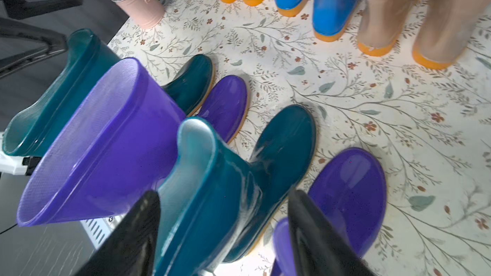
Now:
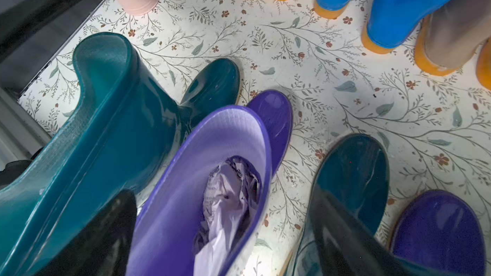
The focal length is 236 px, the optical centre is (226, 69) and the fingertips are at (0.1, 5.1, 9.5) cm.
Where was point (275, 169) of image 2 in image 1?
[229, 135]
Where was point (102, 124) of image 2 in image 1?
[74, 76]
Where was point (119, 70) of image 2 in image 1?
[83, 48]
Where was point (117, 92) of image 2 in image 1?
[82, 58]
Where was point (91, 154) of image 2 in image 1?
[68, 94]
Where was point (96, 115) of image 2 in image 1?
[70, 70]
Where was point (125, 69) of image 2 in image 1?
[86, 47]
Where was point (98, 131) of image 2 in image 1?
[72, 79]
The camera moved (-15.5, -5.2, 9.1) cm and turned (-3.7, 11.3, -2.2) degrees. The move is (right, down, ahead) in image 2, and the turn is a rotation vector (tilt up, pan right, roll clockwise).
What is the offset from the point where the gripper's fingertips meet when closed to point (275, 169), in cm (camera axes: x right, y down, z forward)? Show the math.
In image 1: (229, 135)
Lens distortion: small
Corrected for the turn = (229, 135) rotated by (3.7, -11.3, 2.2) degrees = (180, 119)
Disparity in x = 180 - 275 = -95 px
Pixels from centre = 180 - 226 = -46 px
Depth = (focal length · move right - pixels from centre · move ahead) / disparity = (236 · (-15.5) - (-46) · 9.1) / (-95) = (-3658 - (-418.6)) / (-95) = -3239.4 / (-95) = 34.1 cm
Right of the camera ≈ 7.1 cm
Down from the camera ≈ 13.6 cm
Offset = (right, down, depth) - fingertips = (7.1, 13.6, 34.1) - (0.1, 5.1, 9.5) = (7.0, 8.5, 24.6) cm
Between the fingers? no
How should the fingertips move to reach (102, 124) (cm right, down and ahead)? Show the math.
In image 1: (74, 76)
Lens distortion: small
Corrected for the turn = (74, 76) rotated by (3.7, -11.3, 2.2) degrees = (-3, 53)
Disparity in x = -3 - 102 = -105 px
Pixels from centre = -3 - 226 = -229 px
Depth = (focal length · move right - pixels from centre · move ahead) / disparity = (236 · (-15.5) - (-229) · 9.1) / (-105) = (-3658 - (-2083.9)) / (-105) = -1574.1 / (-105) = 15.0 cm
Right of the camera ≈ -7.9 cm
Down from the camera ≈ 3.3 cm
Offset = (right, down, depth) - fingertips = (-7.9, 3.3, 15.0) - (0.1, 5.1, 9.5) = (-8.0, -1.8, 5.5) cm
Between the fingers? no
